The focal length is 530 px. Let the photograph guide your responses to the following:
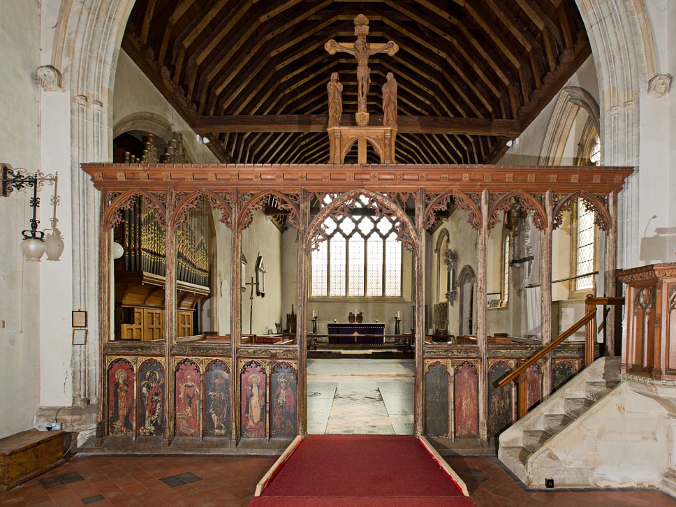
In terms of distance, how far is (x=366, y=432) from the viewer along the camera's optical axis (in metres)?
5.54

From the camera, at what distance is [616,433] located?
4.13m

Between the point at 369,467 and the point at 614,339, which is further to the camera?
the point at 614,339

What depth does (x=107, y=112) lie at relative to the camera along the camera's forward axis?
553 cm

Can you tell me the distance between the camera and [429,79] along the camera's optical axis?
11055mm

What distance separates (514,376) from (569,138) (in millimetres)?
5359

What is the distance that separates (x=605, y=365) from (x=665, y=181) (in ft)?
6.05

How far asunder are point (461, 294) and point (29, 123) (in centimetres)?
1220

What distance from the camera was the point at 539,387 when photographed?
514 cm

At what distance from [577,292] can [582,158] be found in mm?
2056

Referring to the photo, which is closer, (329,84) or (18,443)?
(18,443)

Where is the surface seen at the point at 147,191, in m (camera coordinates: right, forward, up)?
(-1.89, 5.24, 0.61)

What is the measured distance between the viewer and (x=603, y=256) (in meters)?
5.52

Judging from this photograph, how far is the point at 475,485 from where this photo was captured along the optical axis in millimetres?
4179

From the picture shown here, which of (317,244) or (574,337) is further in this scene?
(574,337)

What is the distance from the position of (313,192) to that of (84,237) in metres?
2.32

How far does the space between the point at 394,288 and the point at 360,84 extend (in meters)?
15.1

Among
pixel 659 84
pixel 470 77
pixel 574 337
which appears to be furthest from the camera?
pixel 470 77

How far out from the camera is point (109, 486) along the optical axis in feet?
13.7

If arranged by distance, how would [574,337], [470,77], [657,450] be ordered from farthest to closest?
[470,77] > [574,337] > [657,450]

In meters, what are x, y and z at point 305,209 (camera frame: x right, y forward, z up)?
(-0.32, 5.24, 0.44)

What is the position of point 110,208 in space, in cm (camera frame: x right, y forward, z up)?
(-224, 521, 44)

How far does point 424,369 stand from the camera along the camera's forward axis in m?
5.15
